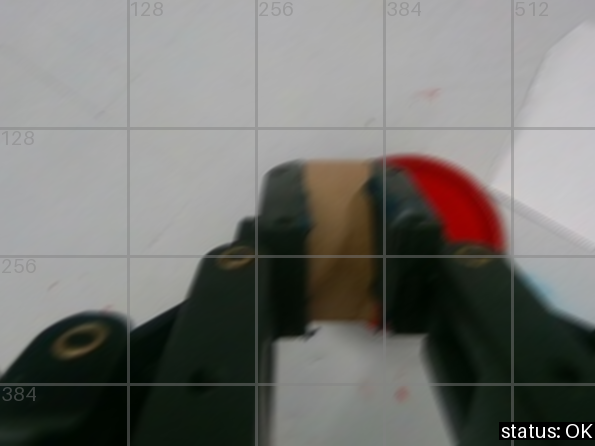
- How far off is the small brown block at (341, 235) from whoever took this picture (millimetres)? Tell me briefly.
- 98mm or so.
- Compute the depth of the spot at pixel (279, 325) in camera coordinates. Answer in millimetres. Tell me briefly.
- 85mm, roughly.
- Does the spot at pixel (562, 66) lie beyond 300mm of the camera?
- Nope.
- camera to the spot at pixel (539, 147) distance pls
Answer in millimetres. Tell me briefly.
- Estimated at 181mm.
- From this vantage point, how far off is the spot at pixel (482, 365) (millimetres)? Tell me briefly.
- That's 59mm.
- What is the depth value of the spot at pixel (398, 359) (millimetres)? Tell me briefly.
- It's roughly 161mm from the lens.
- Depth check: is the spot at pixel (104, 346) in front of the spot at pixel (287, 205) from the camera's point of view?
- Yep.
